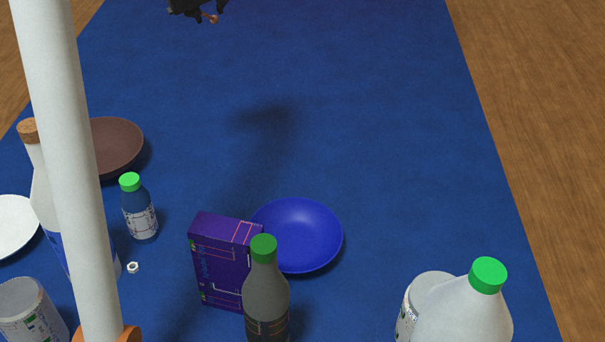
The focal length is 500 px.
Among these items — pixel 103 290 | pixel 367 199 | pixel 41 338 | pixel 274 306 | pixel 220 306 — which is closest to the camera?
pixel 103 290

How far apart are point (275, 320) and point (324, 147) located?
0.478 metres

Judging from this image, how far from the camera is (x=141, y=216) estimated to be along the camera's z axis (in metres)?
0.793

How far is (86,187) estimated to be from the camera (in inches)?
17.11

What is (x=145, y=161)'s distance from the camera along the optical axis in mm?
986

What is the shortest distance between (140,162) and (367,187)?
44.5 cm

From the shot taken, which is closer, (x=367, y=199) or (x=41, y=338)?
(x=41, y=338)

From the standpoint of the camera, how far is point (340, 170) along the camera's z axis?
38.62 inches

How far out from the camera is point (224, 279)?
0.696 metres

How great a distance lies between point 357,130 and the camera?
1.071 m

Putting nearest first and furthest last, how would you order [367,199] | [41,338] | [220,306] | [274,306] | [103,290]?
[103,290] < [274,306] < [41,338] < [220,306] < [367,199]

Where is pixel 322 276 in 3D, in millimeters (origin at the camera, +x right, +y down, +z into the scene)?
(31, 168, 804)

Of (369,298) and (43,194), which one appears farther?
(369,298)

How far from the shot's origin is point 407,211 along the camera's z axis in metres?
0.907

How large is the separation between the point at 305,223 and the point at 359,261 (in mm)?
116

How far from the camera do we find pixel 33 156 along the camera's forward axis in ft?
1.977

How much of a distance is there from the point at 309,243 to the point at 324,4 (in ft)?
2.942

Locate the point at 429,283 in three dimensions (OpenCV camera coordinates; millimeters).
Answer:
(168, 149, 667)

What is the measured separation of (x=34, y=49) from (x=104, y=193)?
593 millimetres

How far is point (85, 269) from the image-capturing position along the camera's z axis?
0.472m

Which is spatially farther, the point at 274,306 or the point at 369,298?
the point at 369,298

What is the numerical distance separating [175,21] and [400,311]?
1055 millimetres

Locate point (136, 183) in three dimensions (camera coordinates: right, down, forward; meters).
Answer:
(-0.251, 0.019, 0.760)
